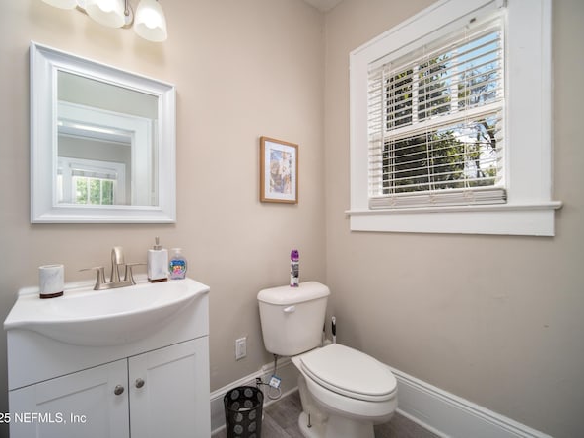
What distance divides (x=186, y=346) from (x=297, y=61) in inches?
72.8

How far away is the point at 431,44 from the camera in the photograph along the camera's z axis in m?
1.49

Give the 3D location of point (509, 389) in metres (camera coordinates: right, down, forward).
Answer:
(0.97, 0.76, 1.24)

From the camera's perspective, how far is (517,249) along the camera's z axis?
1.22m

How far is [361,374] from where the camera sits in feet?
4.05

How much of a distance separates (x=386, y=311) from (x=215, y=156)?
137 cm

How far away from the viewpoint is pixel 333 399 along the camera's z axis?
45.3 inches

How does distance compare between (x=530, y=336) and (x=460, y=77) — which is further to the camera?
(x=460, y=77)

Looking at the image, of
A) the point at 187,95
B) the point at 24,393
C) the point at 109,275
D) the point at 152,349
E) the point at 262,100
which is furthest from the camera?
the point at 262,100

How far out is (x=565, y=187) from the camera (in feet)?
3.62

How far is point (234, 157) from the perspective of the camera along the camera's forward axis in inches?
61.8

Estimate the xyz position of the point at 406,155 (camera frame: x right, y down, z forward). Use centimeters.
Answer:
(68, -38, 163)

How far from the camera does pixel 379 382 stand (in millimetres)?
1178

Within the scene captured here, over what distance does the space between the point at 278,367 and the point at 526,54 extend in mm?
2049

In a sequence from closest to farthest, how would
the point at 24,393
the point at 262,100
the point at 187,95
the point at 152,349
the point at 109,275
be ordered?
1. the point at 24,393
2. the point at 152,349
3. the point at 109,275
4. the point at 187,95
5. the point at 262,100

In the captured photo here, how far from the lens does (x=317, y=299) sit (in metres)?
1.62

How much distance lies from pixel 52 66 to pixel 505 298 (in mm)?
2144

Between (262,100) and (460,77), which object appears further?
(262,100)

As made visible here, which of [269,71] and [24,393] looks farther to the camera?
[269,71]

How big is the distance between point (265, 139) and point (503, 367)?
5.51 ft

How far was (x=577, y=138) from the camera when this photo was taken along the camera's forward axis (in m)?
1.08

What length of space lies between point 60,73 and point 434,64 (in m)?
1.76

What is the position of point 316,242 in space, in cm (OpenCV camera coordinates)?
(18, 17, 200)
